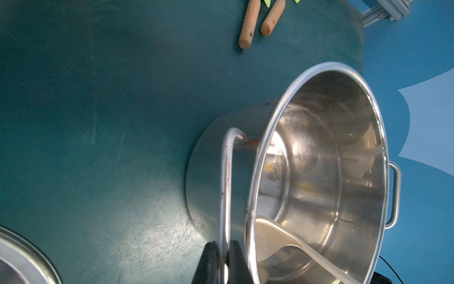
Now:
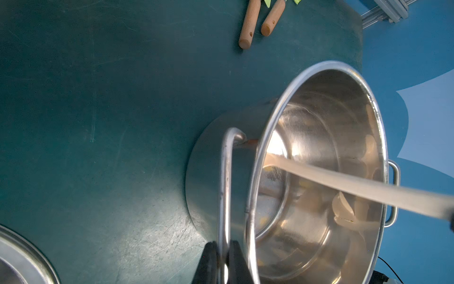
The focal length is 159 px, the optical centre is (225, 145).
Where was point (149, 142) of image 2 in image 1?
[149, 143]
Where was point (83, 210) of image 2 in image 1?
[84, 211]
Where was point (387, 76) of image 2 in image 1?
[388, 74]
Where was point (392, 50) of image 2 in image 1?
[393, 48]
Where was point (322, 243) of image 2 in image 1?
[322, 245]
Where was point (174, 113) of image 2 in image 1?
[174, 114]
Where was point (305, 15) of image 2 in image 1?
[305, 15]
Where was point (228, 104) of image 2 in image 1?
[228, 105]
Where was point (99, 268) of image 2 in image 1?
[101, 269]
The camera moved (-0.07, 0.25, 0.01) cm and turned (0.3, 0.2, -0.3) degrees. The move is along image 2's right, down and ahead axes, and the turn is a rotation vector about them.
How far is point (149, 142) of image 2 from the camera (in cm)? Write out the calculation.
Same point in image 1: (149, 143)
Lens distortion: small
Without the rotation = (149, 143) rotated by (-0.3, -0.2, 0.3) degrees = (148, 143)
Disparity in x = 148 - 149 = -1 px, too small to triangulate
Estimated depth ≈ 22.2 cm
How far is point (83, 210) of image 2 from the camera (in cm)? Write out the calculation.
Same point in image 1: (84, 211)
Lens distortion: small, but non-square pixels can throw off triangulation
Estimated depth ≈ 18.8 cm
